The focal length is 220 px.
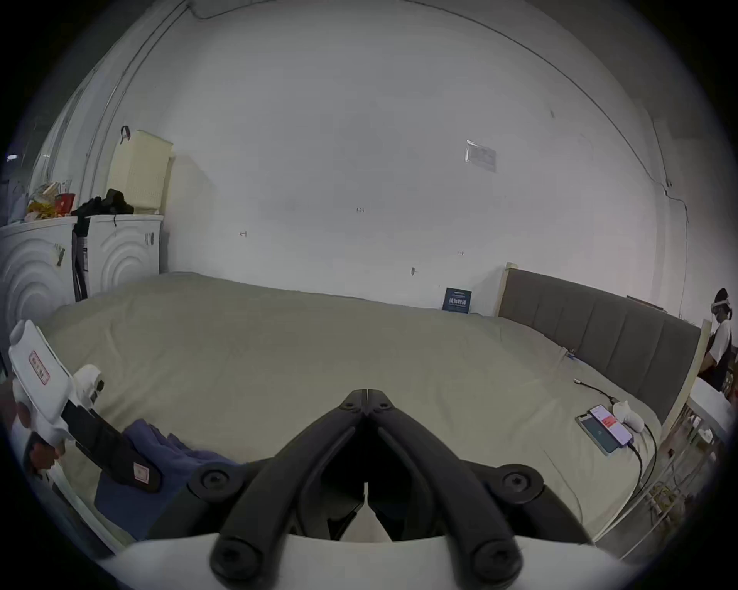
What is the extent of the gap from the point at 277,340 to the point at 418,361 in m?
0.37

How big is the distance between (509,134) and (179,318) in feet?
6.54

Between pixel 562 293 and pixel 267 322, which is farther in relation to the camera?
pixel 562 293

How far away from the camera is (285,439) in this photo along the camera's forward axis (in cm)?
25.7

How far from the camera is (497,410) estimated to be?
0.37 m

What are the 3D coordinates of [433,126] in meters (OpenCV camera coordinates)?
(0.379, -0.988, 1.004)

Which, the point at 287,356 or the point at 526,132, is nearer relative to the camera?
the point at 287,356

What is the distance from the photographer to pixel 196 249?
106.4cm

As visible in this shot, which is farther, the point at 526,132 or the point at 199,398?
the point at 526,132

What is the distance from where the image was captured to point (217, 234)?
1.06 meters

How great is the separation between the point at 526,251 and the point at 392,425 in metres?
1.57

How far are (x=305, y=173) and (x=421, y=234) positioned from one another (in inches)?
28.03

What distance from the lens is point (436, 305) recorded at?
1.24 meters

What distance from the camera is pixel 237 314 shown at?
0.65 m

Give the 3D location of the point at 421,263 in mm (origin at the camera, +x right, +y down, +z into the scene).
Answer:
(293, -172, 1184)

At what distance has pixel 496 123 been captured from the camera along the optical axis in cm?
100.0

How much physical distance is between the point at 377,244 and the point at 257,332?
0.79m

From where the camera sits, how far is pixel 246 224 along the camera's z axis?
1065mm

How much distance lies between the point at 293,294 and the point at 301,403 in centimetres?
73.8

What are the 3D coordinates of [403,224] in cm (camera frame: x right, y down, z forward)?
(18.4, -38.0, 113.0)

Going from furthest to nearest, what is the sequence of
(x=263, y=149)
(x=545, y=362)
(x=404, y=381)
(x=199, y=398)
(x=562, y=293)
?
1. (x=263, y=149)
2. (x=562, y=293)
3. (x=545, y=362)
4. (x=404, y=381)
5. (x=199, y=398)

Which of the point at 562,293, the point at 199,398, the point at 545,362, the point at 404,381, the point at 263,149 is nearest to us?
the point at 199,398

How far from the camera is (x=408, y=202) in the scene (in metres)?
1.10
